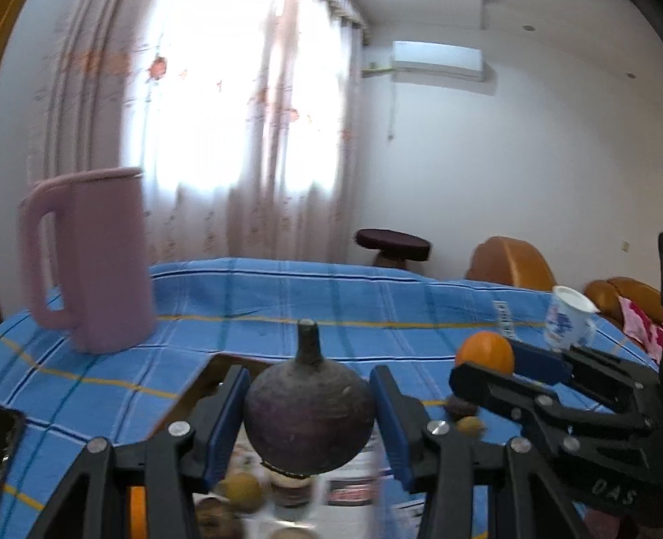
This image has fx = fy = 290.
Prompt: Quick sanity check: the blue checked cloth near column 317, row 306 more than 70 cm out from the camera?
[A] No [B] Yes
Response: A

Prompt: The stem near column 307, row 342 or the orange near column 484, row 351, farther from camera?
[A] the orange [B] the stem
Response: A

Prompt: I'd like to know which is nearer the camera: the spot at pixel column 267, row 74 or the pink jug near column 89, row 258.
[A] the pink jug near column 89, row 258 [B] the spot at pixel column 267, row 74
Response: A

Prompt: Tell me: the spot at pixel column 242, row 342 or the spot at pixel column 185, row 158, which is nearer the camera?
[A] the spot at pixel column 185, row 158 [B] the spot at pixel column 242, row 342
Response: B

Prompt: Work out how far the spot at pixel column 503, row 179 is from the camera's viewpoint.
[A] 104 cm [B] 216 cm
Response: B

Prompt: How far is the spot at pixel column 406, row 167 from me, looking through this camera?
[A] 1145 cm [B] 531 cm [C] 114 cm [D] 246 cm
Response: D

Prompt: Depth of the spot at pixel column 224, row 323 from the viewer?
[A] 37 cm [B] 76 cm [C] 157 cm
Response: A

